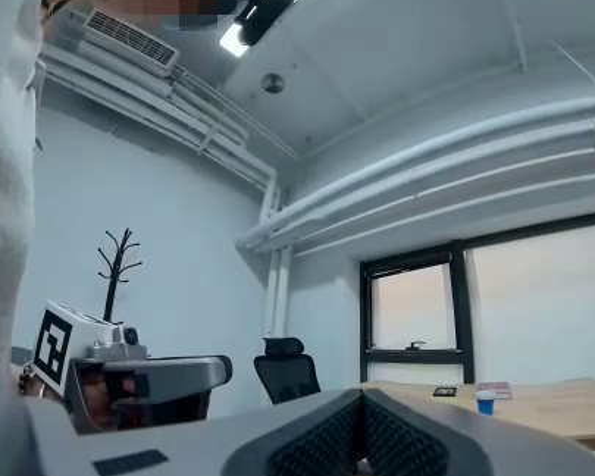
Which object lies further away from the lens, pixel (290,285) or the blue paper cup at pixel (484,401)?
pixel (290,285)
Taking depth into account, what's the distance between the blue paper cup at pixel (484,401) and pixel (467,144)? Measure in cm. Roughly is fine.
121 cm
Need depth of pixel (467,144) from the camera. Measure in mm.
917 mm
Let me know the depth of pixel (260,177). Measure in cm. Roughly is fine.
264 cm
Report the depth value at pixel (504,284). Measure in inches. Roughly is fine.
43 in
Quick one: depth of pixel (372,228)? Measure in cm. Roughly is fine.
187 cm
